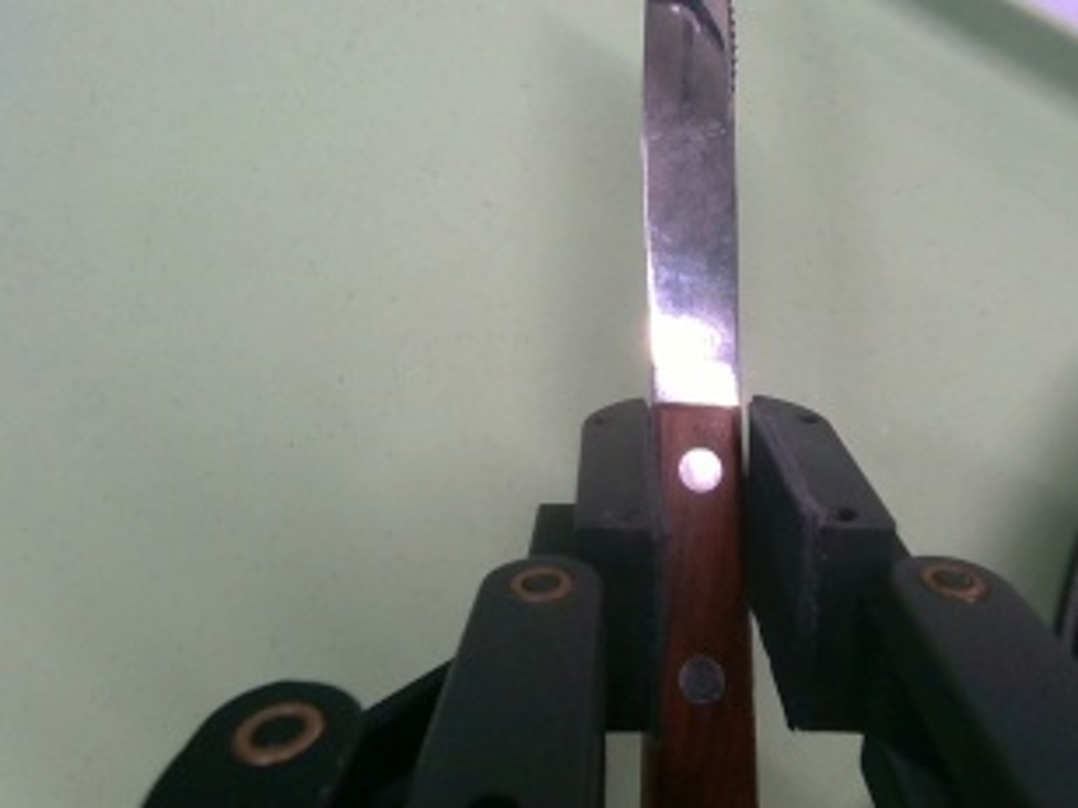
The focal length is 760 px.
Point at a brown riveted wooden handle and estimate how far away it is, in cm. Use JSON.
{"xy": [698, 785], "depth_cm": 8.6}
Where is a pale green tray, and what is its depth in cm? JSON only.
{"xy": [267, 271], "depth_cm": 17.0}
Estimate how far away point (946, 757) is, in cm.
5.7
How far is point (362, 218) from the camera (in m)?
0.17
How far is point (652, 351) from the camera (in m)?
0.10
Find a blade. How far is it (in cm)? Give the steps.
Pixel: (705, 204)
Edges: (645, 202), (733, 202)
Size in pixels = 733 - 645 = 88 px
Physical size ≈ 1.2 cm
Distance = focal length · physical size / size in pixels = 760 · 1.2 / 88 = 10.4 cm
